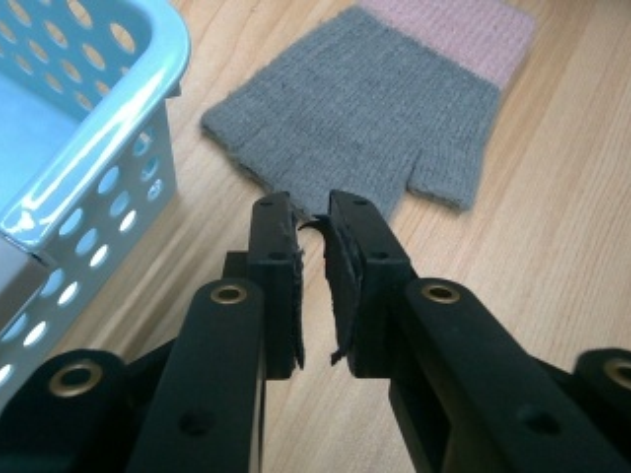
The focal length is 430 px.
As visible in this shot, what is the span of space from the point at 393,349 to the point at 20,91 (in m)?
0.187

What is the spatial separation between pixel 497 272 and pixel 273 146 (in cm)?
10.8

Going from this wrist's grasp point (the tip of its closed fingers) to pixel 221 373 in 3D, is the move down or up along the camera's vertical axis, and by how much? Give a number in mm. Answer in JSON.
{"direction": "down", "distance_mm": 17}

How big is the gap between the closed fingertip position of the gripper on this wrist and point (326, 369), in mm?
65

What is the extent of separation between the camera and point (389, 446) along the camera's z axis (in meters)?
0.152

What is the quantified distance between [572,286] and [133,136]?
0.183 meters

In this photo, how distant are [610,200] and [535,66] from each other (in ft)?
0.261

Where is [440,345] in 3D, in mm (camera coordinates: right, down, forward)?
(18, 16, 65)

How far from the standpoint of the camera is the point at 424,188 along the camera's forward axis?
0.185 meters

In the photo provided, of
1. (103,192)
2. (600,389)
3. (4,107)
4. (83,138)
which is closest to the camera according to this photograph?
(600,389)

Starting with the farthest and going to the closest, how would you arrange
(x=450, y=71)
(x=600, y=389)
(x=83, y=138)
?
(x=450, y=71), (x=83, y=138), (x=600, y=389)

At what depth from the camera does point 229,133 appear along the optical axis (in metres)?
0.179

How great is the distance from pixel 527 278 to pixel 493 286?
0.053 feet

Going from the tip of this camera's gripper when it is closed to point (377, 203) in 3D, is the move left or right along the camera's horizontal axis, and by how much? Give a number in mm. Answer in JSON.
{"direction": "right", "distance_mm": 25}

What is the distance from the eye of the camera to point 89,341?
0.476ft

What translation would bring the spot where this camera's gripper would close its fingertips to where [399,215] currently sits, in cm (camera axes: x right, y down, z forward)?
(3.5, -1.1, 7.5)

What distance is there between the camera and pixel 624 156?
221 mm

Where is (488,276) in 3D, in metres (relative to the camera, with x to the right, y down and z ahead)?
(0.071, 0.017, 0.184)

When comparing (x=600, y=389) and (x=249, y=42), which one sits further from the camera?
(x=249, y=42)

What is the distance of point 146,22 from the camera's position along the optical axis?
0.100m

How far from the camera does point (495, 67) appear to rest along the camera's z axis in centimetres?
20.7

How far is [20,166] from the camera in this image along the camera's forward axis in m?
0.162

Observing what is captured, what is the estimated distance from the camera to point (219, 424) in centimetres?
5.0

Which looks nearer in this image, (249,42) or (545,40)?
(249,42)

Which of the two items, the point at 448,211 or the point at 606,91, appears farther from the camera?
the point at 606,91

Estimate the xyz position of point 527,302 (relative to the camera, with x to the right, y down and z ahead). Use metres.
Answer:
(0.086, 0.027, 0.183)

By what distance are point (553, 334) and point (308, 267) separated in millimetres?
102
